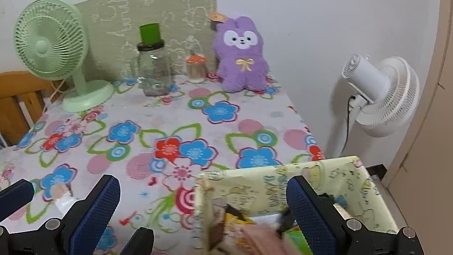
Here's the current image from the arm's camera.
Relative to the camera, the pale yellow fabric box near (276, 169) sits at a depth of 22 cm.
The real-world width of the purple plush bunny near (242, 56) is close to 12 cm.
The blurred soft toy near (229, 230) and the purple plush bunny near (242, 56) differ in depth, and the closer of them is the blurred soft toy.
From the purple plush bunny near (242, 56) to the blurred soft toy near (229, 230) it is 45 cm.
